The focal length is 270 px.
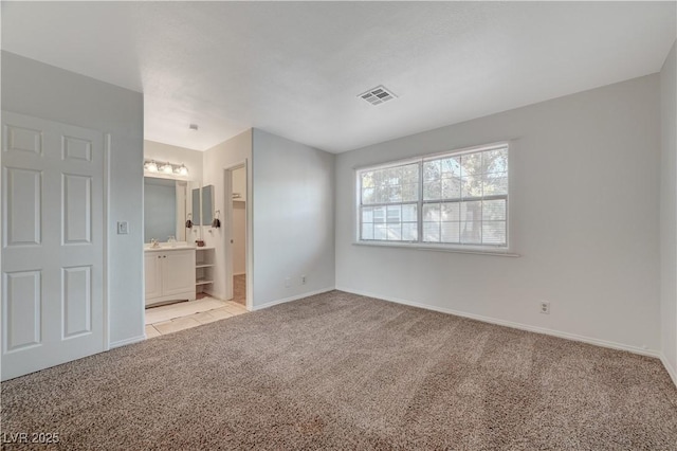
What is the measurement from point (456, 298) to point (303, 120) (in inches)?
121

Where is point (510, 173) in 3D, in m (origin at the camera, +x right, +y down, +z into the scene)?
(2.02, -0.62, 3.16)

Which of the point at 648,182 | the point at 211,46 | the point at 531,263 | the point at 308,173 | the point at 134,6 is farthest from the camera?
the point at 308,173

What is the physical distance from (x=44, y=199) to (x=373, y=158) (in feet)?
12.7

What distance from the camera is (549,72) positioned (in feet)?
7.88

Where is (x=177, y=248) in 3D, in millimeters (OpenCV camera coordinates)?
(-2503, 353, 4168)

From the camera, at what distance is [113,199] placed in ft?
8.54

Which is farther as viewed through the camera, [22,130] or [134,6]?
[22,130]

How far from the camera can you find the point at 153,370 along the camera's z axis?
7.22 ft

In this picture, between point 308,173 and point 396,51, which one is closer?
point 396,51

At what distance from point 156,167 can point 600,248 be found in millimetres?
5901

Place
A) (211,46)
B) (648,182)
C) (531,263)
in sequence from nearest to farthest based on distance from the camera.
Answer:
1. (211,46)
2. (648,182)
3. (531,263)

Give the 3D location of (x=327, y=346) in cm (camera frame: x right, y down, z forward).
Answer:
(-11, 119, 264)

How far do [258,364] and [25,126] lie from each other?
2692 millimetres

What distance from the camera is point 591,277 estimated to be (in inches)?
106

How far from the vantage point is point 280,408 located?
1741mm

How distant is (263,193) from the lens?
390 cm

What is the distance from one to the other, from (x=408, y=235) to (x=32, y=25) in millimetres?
4216

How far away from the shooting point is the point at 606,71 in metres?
2.38

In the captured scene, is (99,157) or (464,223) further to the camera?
(464,223)

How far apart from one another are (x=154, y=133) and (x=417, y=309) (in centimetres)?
458

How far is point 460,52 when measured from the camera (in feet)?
6.96

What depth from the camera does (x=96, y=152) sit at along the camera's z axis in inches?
98.0
